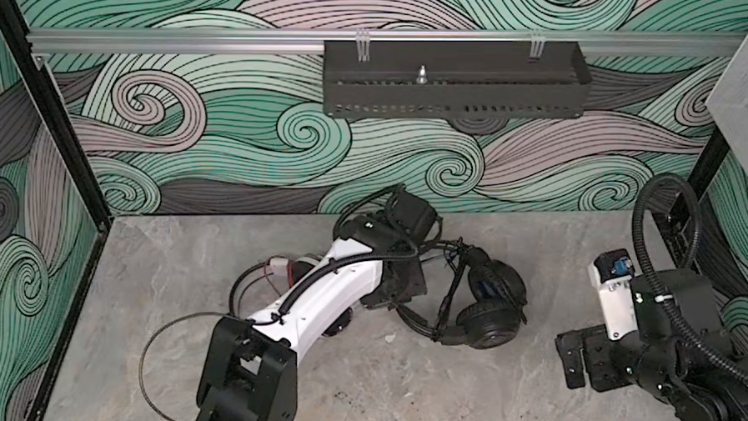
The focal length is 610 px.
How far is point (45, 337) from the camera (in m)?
1.073
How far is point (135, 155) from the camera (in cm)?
117.4
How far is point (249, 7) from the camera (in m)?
0.964
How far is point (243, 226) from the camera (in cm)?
124.3
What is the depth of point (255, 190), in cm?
124.7
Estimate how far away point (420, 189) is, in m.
1.246
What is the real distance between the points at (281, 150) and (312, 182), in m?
0.090
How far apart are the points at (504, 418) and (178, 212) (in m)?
0.778
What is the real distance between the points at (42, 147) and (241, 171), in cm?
36.5
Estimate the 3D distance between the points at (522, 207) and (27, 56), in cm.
95.6
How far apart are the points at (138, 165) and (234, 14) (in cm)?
39.3
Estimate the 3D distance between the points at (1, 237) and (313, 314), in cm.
60.5
